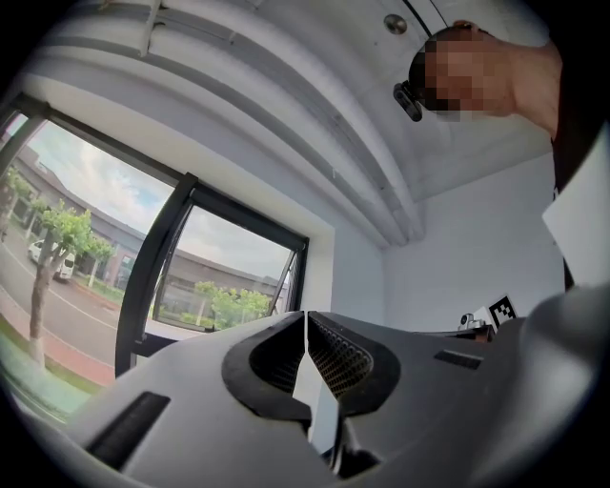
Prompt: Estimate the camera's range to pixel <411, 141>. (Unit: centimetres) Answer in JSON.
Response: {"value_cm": 150.4}

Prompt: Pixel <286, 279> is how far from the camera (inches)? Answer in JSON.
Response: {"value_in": 43.9}

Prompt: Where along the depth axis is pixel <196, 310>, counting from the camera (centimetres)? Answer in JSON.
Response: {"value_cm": 75.3}

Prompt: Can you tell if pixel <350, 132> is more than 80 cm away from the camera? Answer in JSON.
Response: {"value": true}

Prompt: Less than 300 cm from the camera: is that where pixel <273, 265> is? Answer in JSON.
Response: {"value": true}

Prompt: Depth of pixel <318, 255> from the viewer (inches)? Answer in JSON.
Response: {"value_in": 39.1}

